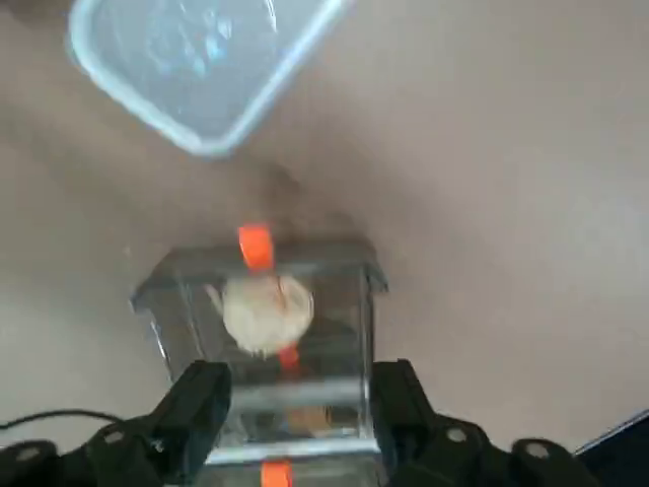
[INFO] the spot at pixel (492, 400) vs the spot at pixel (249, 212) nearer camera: The spot at pixel (249, 212)
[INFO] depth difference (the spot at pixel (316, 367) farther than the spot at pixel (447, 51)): 6.2 cm
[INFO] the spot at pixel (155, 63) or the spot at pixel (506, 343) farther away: The spot at pixel (506, 343)
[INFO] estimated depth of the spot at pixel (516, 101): 24.5 cm
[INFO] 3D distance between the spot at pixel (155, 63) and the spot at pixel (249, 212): 10.8 cm
